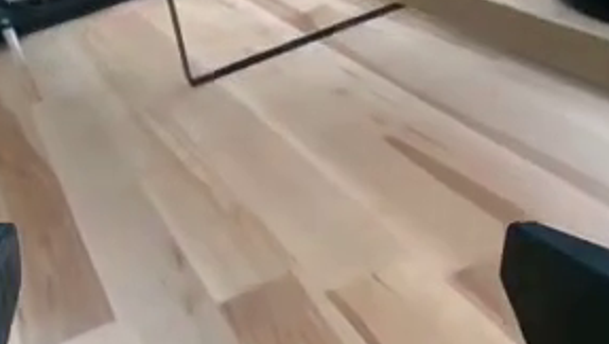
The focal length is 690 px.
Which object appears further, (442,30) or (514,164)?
(442,30)

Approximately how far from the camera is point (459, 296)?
0.999 ft

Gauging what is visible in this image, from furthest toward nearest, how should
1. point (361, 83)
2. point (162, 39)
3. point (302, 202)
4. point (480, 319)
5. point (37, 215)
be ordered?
1. point (162, 39)
2. point (361, 83)
3. point (37, 215)
4. point (302, 202)
5. point (480, 319)

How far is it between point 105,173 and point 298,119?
0.421ft

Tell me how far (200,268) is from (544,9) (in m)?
0.21

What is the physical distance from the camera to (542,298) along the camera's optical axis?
103 mm

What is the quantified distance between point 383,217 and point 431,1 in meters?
0.16

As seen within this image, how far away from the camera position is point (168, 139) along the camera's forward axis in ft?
1.48

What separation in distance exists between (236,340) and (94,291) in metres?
0.08

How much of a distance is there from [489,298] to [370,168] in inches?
4.38

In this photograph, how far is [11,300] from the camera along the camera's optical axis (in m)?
0.10

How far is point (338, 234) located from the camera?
0.35 m

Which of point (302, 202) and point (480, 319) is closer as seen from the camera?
point (480, 319)

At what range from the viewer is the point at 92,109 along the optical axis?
506 millimetres

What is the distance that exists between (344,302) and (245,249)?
6.3 cm

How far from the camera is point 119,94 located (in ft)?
1.70

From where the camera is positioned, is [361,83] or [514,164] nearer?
[514,164]

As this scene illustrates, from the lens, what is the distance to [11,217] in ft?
1.31

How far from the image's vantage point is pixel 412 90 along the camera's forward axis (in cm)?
45.7

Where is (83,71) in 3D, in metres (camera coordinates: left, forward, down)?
(0.189, 0.566, -0.086)

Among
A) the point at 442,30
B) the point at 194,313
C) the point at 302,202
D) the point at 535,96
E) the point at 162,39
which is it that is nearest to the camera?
the point at 194,313

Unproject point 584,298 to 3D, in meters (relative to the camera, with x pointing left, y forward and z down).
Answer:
(-0.035, 0.095, 0.016)

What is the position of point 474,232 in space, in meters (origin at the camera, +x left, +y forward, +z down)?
(-0.077, 0.337, 0.028)
